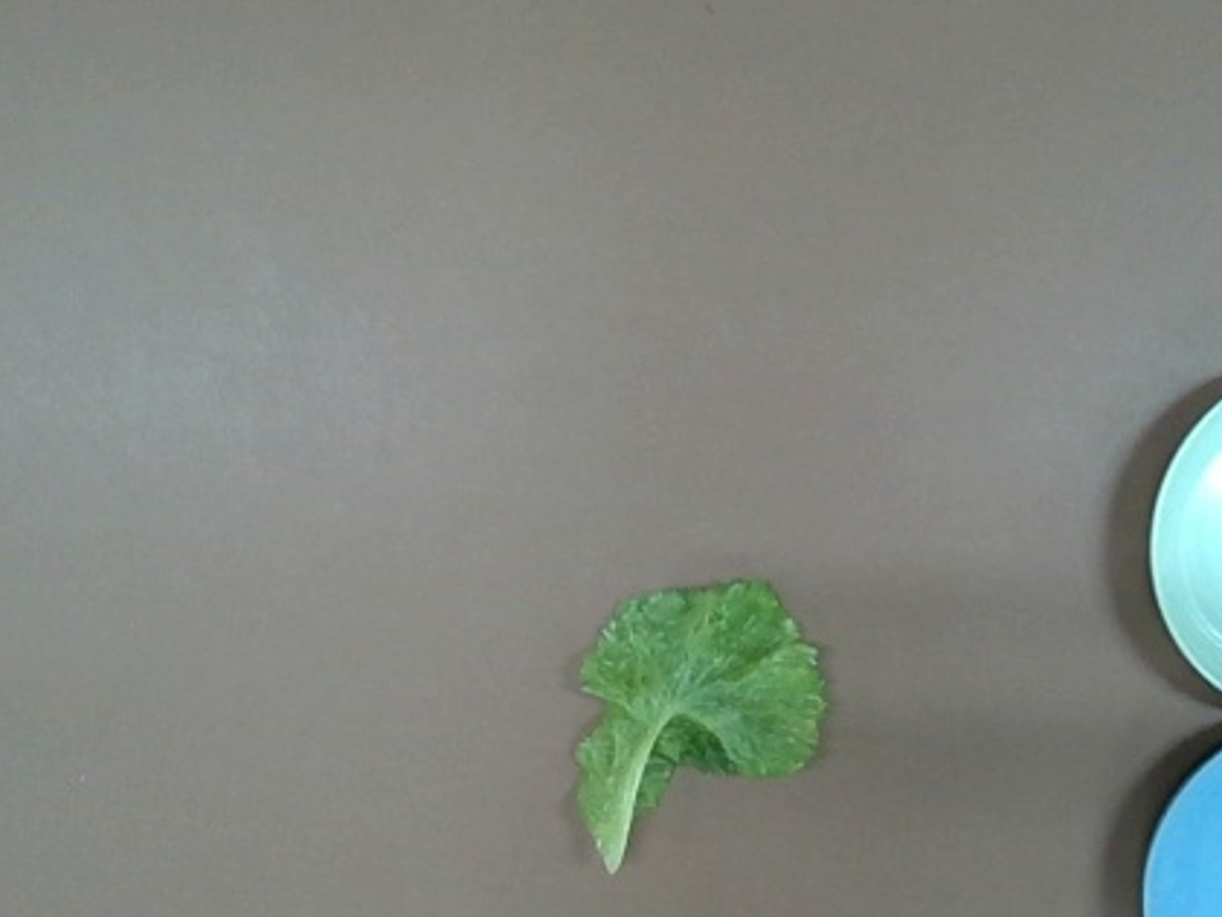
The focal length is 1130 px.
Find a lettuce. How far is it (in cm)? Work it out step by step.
Position in the image: (703, 677)
Edge pixels: (577, 760), (798, 638)
Size in the image = sqrt((798 - 577)^2 + (760 - 638)^2) = 252 px
Real size: about 14.0 cm
Depth = focal length * real size / size in the image = 1130 * 14.0 / 252 = 62.8 cm
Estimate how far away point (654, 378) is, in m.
0.610
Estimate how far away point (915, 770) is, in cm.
64.1
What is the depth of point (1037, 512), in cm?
63.1
